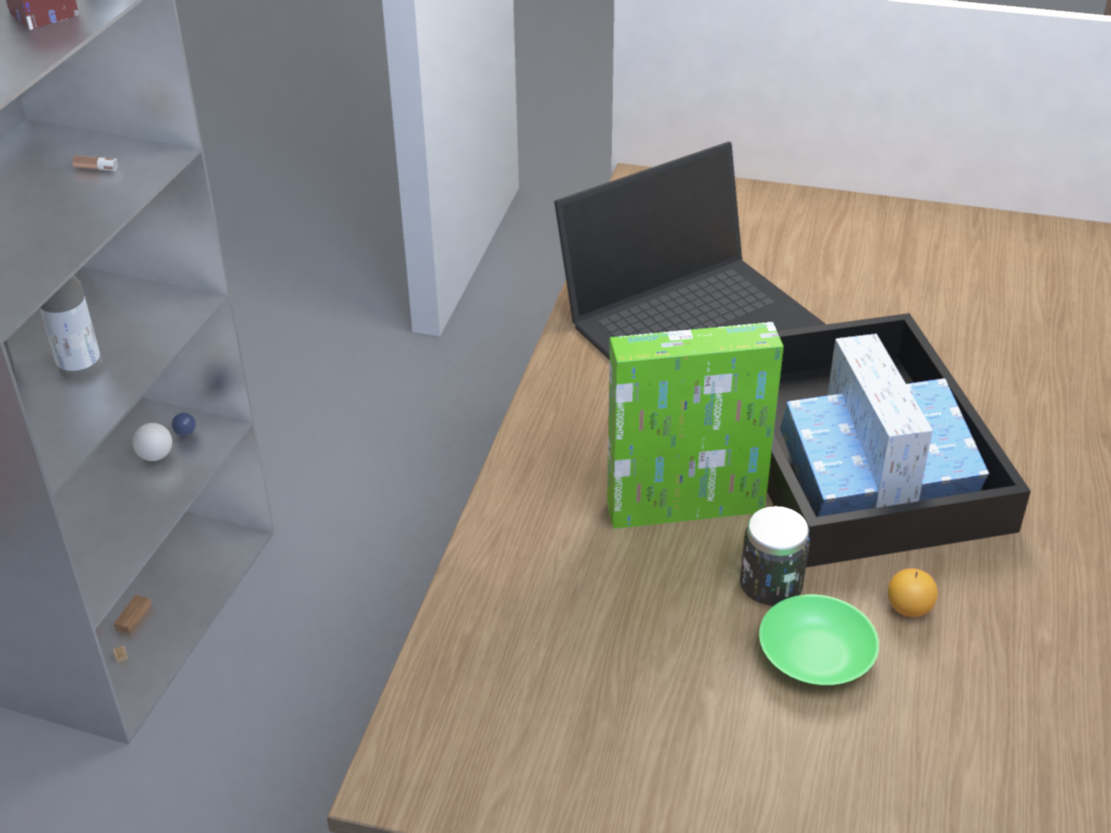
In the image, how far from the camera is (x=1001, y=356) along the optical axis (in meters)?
2.203

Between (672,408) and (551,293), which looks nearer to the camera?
(672,408)

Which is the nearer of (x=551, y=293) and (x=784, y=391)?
(x=784, y=391)

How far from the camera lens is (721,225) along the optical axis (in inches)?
92.29

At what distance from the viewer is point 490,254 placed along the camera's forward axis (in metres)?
3.553

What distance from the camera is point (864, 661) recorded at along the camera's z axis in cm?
172.7

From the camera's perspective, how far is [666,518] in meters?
1.926

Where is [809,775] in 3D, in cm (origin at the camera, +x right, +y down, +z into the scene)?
(28.5, 40.2, 162.1)

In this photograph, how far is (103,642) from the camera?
8.520ft

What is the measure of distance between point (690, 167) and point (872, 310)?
36.8 cm

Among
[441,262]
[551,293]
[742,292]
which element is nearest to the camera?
[742,292]

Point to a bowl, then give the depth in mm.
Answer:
(818, 640), 1768 mm

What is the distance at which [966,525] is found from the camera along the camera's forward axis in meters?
1.880

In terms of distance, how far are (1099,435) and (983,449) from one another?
0.226 m

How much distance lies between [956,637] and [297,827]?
3.655 ft

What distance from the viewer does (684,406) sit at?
1.805 m

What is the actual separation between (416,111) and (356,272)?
65.9 cm

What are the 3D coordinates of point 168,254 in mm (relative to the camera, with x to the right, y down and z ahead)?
(-651, -273, 2434)
